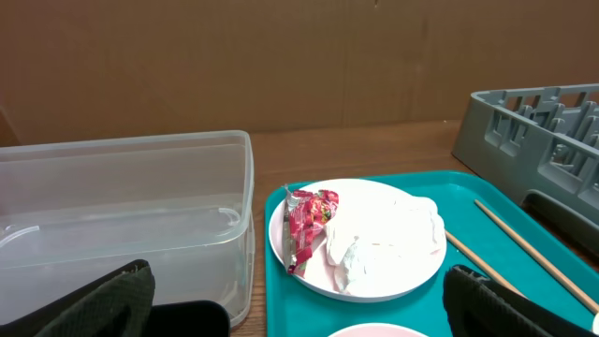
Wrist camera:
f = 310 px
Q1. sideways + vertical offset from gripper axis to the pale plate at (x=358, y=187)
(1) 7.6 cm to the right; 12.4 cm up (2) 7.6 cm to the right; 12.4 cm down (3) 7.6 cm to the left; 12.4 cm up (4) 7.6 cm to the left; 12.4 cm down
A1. 2

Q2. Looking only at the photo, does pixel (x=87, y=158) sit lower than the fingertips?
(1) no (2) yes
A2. 1

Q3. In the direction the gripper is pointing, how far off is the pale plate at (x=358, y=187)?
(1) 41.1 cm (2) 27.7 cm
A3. 2

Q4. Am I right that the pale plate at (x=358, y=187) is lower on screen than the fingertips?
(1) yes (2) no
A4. 2

